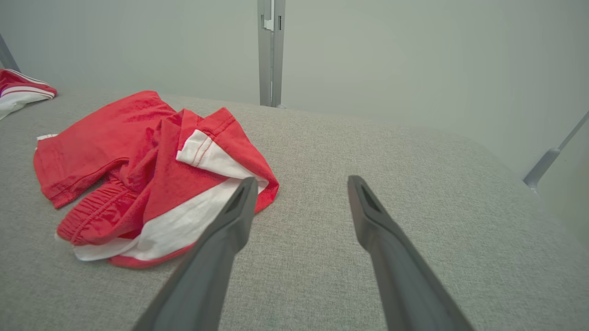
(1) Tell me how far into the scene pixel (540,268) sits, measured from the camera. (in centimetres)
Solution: Looks like 21.6 centimetres.
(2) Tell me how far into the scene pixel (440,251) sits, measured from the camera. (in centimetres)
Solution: Looks like 21.8 centimetres.
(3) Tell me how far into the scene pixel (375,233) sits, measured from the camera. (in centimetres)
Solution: Looks like 8.0 centimetres.
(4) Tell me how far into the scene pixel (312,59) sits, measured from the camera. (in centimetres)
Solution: Looks like 64.9 centimetres.
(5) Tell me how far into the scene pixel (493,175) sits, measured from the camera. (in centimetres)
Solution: Looks like 33.3 centimetres.
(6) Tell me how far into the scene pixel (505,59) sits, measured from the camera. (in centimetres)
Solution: Looks like 59.1 centimetres.
